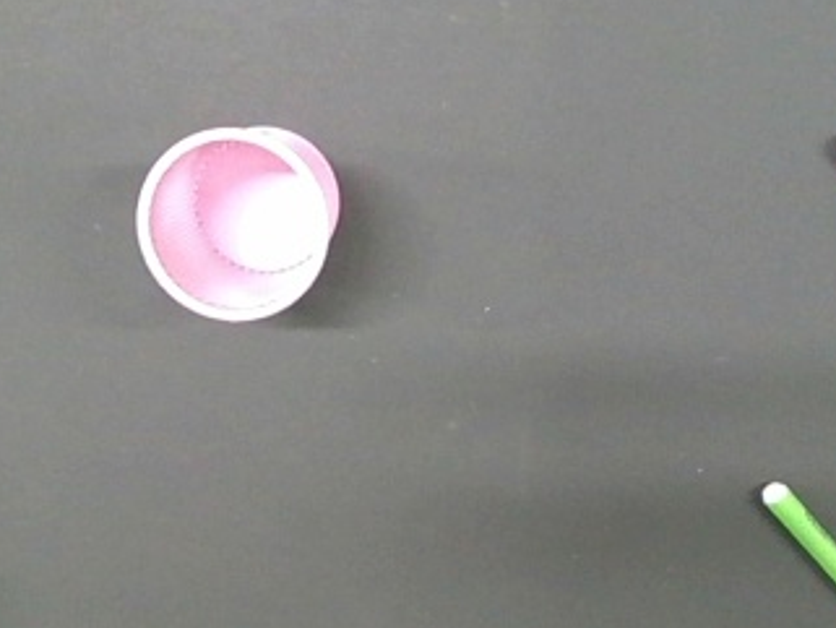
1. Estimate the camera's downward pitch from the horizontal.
78°
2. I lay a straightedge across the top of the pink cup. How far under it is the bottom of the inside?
9 centimetres
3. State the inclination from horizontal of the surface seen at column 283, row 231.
0°
